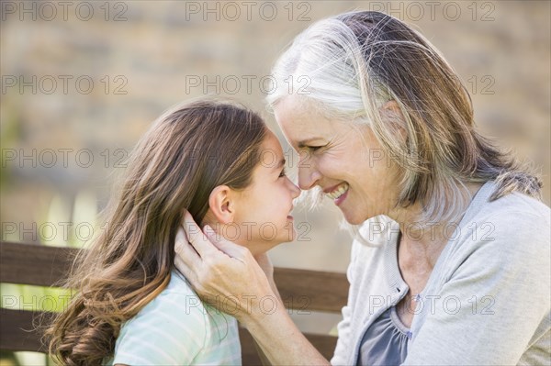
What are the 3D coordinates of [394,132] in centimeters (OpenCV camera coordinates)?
(33, -14, 228)

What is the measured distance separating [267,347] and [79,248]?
0.96m

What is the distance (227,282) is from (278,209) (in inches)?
12.3

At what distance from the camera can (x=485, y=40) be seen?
4.20 meters

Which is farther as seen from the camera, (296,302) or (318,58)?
(296,302)

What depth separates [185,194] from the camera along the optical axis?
7.45ft

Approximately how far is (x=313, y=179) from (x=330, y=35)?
0.41m

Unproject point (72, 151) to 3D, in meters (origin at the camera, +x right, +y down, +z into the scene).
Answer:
(-1.05, -0.16, 4.22)

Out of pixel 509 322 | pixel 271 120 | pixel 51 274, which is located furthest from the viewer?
pixel 271 120

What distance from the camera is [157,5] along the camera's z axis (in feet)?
13.6

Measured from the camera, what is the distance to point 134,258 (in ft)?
7.43

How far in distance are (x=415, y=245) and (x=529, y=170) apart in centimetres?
40

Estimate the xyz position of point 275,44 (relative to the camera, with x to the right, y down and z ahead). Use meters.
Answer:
(0.00, -0.70, 4.18)

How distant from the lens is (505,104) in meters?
4.24

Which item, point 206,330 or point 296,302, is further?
point 296,302

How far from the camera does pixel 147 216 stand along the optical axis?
2.26 meters

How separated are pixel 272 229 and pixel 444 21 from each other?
2214 mm

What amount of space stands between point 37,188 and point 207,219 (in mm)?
2159

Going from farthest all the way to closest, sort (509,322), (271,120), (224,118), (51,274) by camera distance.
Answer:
1. (271,120)
2. (51,274)
3. (224,118)
4. (509,322)

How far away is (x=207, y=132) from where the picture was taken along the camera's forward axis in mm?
2316

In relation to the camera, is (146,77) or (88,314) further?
(146,77)

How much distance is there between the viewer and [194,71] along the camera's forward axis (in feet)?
13.6

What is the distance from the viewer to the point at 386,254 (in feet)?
8.59
